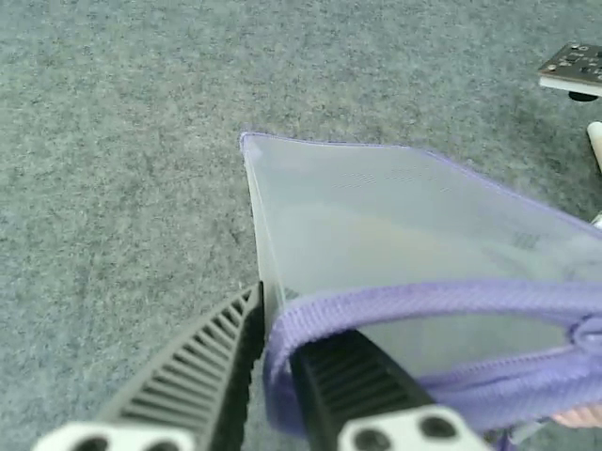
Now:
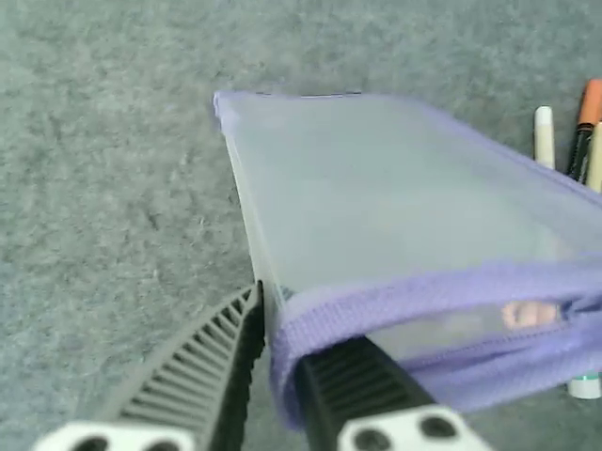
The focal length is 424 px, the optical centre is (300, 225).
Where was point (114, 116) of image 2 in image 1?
[199, 152]
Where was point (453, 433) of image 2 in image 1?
on the gripper
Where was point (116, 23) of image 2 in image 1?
[199, 85]
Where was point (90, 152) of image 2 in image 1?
[179, 182]
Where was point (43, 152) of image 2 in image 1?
[137, 183]
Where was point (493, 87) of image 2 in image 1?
[535, 113]
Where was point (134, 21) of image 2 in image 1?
[213, 82]
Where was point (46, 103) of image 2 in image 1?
[141, 145]
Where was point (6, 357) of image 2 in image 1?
[93, 372]
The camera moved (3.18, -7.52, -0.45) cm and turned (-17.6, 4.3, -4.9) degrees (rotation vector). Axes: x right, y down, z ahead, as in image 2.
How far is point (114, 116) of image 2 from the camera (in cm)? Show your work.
Same point in image 1: (199, 152)
Lens distortion: small
Without the rotation = (199, 152) rotated by (17.6, -4.3, 4.9) degrees = (164, -9)
Shift in y = -9 - 116 = -125 px
Pixels from centre = -9 - 225 = -234 px
Depth = (focal length * move down - pixels from centre * move ahead) / shift = (424 * (-7.52) - (-234) * (-0.45)) / (-125) = (-3188.48 - 105.3) / (-125) = -3293.78 / (-125) = 26.4 cm
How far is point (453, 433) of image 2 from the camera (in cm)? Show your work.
Same point in image 1: it moves with the camera, so can't triangulate
Depth by eye ~ 7.3 cm
